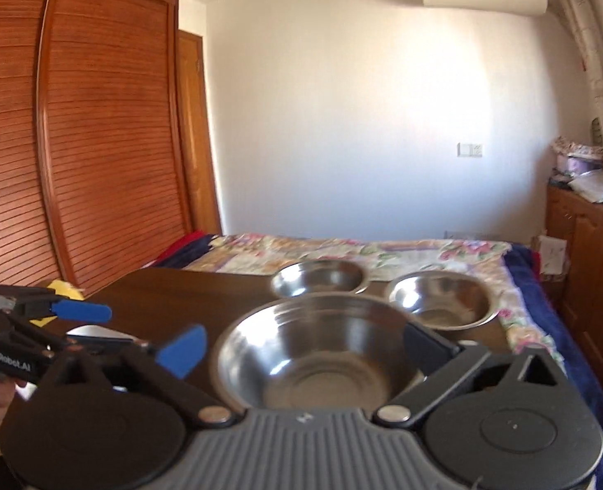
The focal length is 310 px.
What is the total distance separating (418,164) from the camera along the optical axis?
1.813 metres

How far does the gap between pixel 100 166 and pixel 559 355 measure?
1.550m

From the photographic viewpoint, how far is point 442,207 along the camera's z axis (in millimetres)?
1839

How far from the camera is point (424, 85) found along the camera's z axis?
1.627 m

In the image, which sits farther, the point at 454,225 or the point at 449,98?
the point at 454,225

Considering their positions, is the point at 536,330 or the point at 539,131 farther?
the point at 539,131

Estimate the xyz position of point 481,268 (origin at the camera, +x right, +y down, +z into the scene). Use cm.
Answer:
(66.9, 8.1, 98.4)

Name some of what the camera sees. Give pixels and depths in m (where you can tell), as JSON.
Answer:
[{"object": "yellow plush toy", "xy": [64, 290]}, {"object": "large steel bowl", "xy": [317, 354], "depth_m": 0.273}]

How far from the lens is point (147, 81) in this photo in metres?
1.071

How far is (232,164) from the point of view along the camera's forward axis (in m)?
2.289

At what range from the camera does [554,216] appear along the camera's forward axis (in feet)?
4.565

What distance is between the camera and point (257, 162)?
2.206m

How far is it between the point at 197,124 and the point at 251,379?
2248mm

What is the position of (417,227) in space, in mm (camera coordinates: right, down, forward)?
(784, -126, 1939)

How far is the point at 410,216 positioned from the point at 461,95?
0.898 m

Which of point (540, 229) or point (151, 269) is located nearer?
point (151, 269)

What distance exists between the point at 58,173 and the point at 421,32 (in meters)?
2.104

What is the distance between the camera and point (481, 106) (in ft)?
5.024
